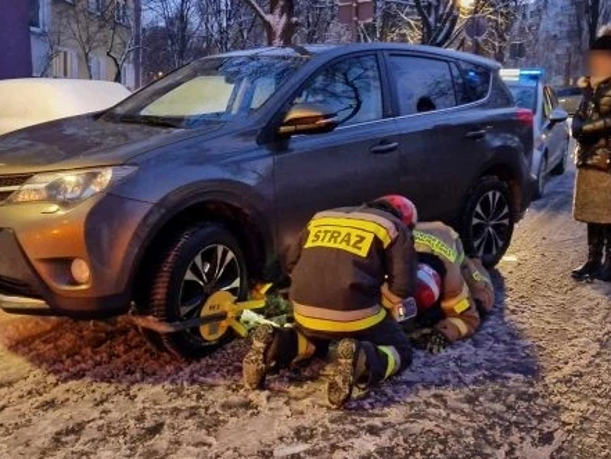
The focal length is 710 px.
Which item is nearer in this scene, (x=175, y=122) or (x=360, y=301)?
(x=360, y=301)

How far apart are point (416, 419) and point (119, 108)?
275 centimetres

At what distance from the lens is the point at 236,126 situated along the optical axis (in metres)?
3.80

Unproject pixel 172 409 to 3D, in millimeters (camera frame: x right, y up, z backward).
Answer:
(-596, -805, -3128)

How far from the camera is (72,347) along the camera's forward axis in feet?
12.5

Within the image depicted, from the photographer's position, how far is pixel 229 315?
3709mm

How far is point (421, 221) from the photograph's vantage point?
4.93m

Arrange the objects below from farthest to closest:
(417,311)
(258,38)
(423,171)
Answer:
(258,38) → (423,171) → (417,311)

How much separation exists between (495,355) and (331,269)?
1.21m

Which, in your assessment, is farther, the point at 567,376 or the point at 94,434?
the point at 567,376

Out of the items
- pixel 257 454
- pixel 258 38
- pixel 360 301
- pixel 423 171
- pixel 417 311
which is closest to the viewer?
pixel 257 454

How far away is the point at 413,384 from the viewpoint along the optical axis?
11.4 ft

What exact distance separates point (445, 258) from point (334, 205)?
0.70 meters

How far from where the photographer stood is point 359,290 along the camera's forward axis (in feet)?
10.7

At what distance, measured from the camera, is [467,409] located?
324cm

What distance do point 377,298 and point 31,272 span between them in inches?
63.5

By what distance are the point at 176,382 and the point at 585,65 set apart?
3.95 m

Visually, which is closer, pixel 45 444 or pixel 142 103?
pixel 45 444

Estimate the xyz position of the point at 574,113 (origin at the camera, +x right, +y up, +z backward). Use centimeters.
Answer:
(209, 91, -574)

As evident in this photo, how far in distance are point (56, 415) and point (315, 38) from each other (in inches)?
908

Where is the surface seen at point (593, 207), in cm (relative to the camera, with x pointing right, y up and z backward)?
(211, 16, -542)

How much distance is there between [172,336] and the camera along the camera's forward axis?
350 centimetres

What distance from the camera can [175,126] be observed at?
3911 mm
